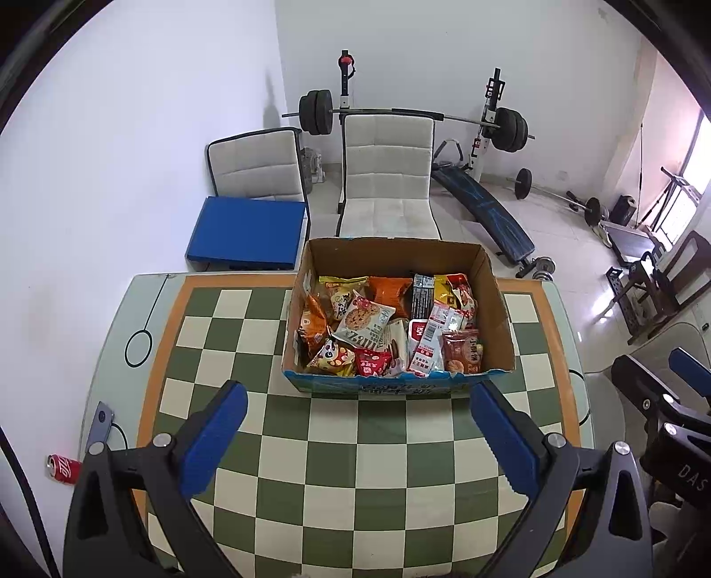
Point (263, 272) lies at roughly 59.5cm from the camera.
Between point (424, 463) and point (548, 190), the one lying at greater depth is point (548, 190).
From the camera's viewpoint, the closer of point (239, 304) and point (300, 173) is point (239, 304).
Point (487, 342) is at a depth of 44.3cm.
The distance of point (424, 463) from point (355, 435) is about 12.2cm.
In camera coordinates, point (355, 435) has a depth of 40.4cm.
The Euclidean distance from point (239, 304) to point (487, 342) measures 50.2cm.
